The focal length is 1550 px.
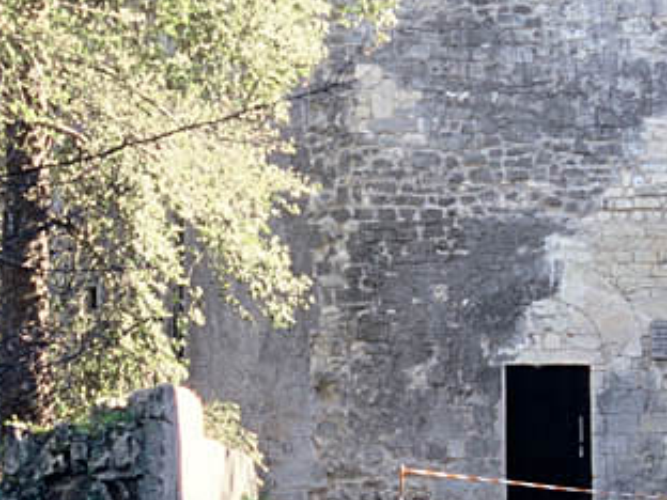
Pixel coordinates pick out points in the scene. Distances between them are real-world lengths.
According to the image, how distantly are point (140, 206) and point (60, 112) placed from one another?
2.87 feet

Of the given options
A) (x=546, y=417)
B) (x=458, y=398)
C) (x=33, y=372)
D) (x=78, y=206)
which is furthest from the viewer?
(x=546, y=417)

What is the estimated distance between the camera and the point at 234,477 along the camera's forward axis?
10.1 m

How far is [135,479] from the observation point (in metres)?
8.06

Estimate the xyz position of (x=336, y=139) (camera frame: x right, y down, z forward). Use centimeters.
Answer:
(4, -119, 1709)

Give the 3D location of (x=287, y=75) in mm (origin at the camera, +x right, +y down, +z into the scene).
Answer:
(-362, -1409, 12835)

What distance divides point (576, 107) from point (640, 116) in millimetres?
705

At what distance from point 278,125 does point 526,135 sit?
8.81ft

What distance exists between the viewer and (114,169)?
11.6 metres

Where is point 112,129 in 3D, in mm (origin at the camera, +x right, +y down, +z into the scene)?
(-1562, -852, 11391)

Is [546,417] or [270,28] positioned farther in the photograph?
[546,417]

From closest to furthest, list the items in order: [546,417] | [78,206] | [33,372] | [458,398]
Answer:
1. [33,372]
2. [78,206]
3. [458,398]
4. [546,417]

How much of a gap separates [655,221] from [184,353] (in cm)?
519

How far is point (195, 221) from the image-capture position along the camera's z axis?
12850 millimetres

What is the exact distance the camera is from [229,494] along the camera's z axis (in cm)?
995

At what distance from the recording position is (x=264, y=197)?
512 inches

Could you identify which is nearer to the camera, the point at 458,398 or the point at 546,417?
the point at 458,398

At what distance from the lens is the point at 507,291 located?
651 inches

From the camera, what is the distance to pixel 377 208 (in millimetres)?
16875

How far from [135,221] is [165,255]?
0.45 metres

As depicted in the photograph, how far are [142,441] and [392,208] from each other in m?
9.03

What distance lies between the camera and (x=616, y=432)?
52.8 feet
